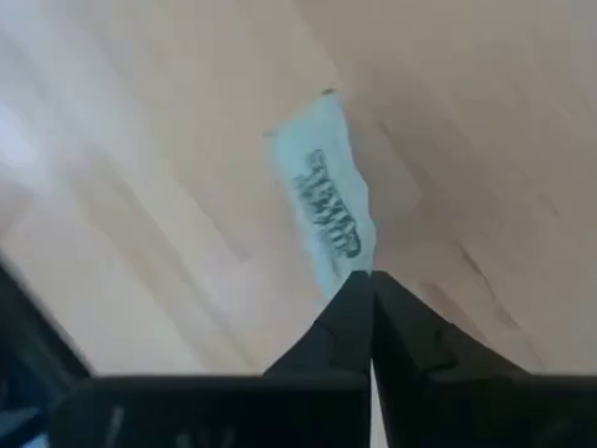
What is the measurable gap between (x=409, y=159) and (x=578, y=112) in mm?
42

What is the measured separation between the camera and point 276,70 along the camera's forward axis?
121 mm

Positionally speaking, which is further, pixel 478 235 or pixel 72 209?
pixel 72 209

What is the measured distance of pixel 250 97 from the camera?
0.415 ft

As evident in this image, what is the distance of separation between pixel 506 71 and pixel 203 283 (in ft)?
0.39

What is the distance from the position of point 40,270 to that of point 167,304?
0.07m

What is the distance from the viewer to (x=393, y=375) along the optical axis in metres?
0.08

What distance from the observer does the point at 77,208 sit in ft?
0.57

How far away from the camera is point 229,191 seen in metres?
0.14

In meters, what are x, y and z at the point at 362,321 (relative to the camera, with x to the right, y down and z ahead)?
(0.011, 0.017, 0.071)

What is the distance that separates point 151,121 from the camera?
5.72 inches

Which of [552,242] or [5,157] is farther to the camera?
[5,157]

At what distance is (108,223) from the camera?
0.548 feet

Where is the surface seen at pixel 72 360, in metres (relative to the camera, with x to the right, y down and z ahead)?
(-0.107, 0.065, 0.200)

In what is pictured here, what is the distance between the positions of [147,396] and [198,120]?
0.11 m

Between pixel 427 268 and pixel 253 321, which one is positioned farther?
pixel 253 321

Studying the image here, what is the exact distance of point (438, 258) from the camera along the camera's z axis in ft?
0.37
